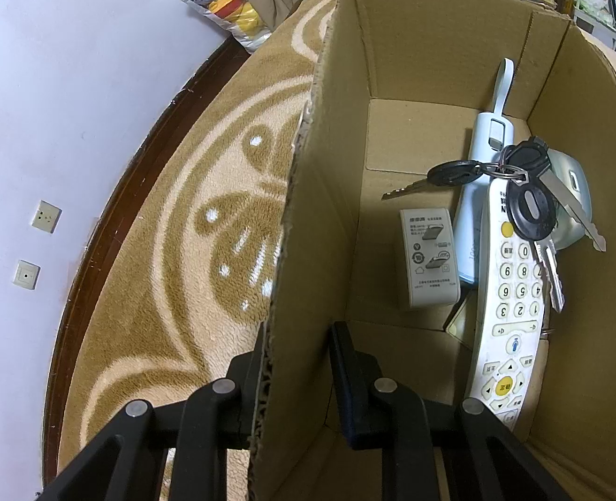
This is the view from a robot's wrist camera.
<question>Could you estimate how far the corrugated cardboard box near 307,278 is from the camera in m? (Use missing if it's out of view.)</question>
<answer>I'd say 0.089 m.</answer>
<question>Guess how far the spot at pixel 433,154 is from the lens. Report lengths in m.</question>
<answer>Estimated at 0.178 m.</answer>
